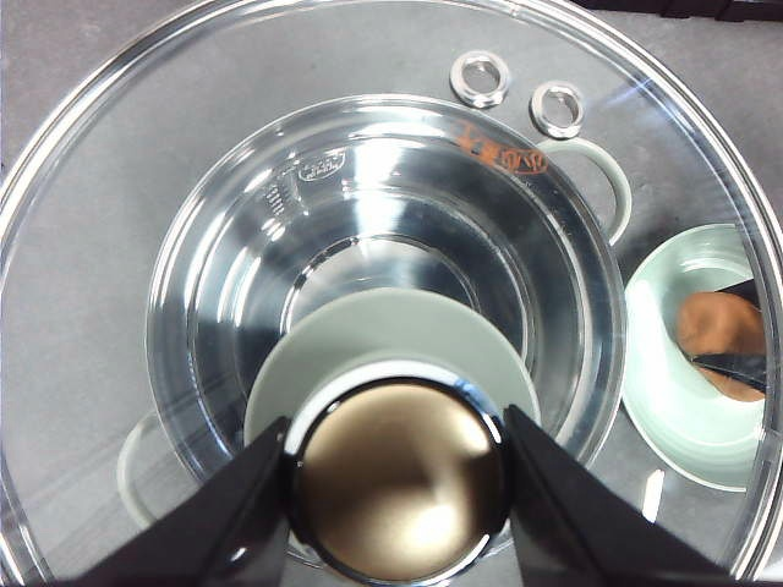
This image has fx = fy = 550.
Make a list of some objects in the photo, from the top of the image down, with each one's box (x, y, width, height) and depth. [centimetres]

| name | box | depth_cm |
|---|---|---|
| stainless steel pot | [147, 95, 478, 384] | 34.3 |
| light green bowl | [623, 224, 142, 268] | 42.8 |
| black plastic utensil | [717, 279, 43, 28] | 39.1 |
| brown food piece | [677, 292, 89, 110] | 40.5 |

